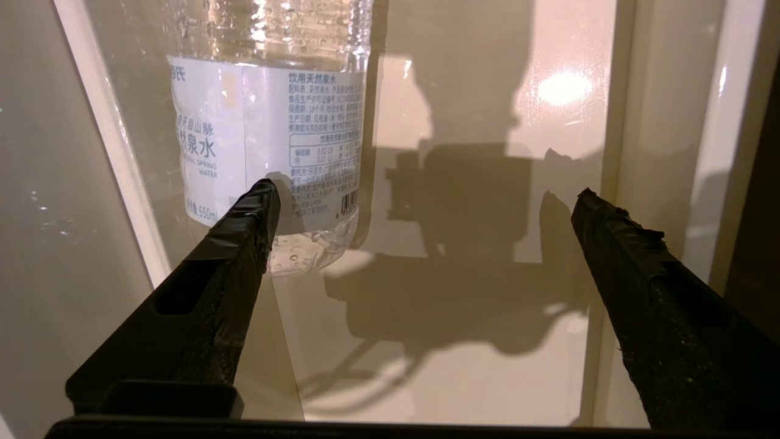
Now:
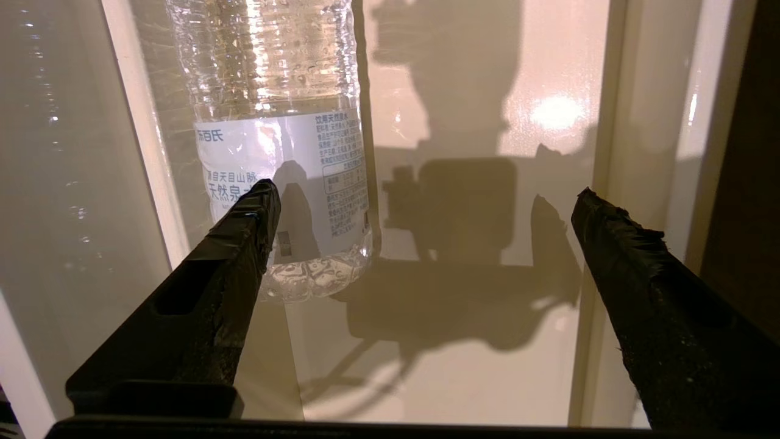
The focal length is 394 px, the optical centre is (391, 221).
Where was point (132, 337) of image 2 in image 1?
on the gripper
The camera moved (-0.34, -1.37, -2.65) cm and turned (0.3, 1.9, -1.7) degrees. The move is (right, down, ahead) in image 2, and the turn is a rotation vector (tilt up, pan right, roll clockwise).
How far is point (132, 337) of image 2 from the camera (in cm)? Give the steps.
Same point in image 1: it moves with the camera, so can't triangulate
Estimated depth: about 6.8 cm
